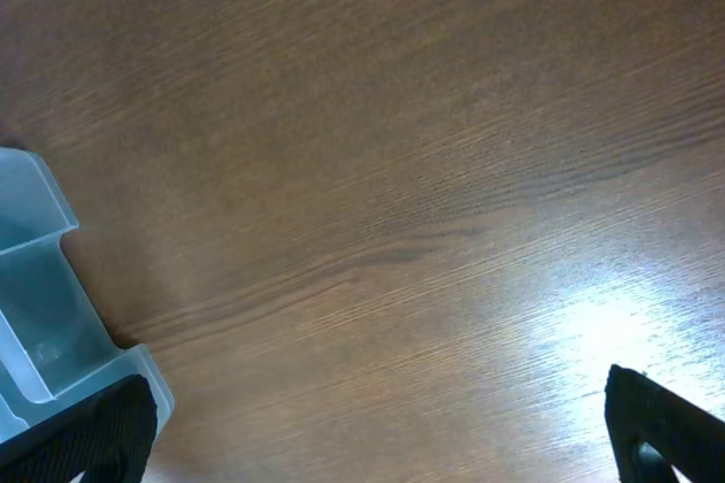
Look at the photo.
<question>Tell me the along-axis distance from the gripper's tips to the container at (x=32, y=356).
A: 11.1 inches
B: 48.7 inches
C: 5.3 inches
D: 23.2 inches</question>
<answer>C</answer>
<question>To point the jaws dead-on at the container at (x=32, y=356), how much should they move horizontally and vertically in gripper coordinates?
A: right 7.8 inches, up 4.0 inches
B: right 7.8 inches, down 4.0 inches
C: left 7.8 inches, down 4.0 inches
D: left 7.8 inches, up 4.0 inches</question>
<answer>C</answer>
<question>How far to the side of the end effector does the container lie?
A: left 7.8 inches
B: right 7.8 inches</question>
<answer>A</answer>
